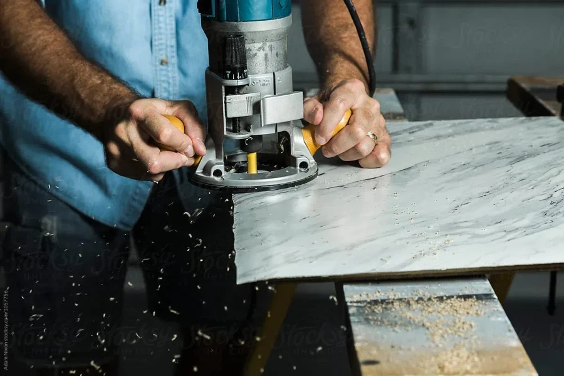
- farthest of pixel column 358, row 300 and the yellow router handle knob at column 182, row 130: The yellow router handle knob at column 182, row 130
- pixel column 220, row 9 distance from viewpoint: 1100 millimetres
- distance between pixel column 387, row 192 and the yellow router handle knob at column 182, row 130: 264 millimetres
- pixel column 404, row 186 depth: 1184 millimetres
